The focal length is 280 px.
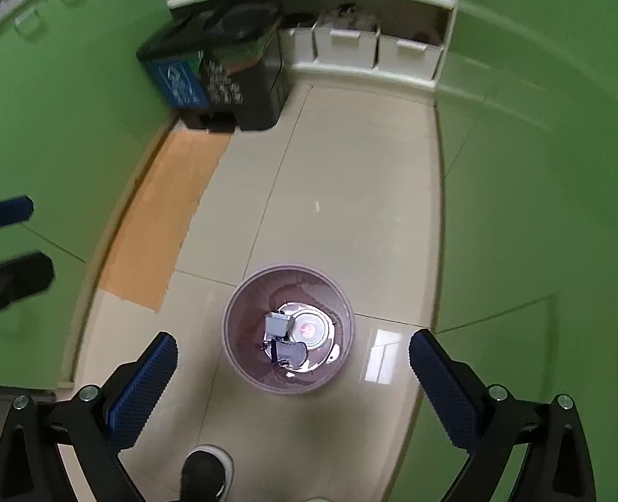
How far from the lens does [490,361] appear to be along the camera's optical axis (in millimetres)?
286

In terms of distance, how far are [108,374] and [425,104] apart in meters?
1.344

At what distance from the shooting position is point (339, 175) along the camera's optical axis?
29.84 inches

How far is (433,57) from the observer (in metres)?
0.679

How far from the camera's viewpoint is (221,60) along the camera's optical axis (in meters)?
0.572

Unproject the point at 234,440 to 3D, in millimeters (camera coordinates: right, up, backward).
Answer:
(-166, -436, -522)

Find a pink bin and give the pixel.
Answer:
(340, 362)

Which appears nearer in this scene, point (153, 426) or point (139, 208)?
point (153, 426)

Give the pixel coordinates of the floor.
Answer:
(337, 179)

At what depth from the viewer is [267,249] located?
2.265ft

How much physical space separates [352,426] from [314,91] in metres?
1.041

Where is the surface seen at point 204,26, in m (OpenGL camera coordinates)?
(-0.274, 0.620, -0.548)

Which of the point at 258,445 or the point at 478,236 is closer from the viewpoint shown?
the point at 478,236

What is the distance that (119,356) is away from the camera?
603 mm

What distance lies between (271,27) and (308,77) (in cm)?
34.5

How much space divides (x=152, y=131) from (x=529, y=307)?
1.062 metres

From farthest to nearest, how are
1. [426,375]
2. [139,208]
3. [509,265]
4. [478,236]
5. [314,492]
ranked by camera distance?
1. [139,208]
2. [314,492]
3. [478,236]
4. [509,265]
5. [426,375]

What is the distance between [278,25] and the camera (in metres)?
0.607

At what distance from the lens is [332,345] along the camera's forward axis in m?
0.555
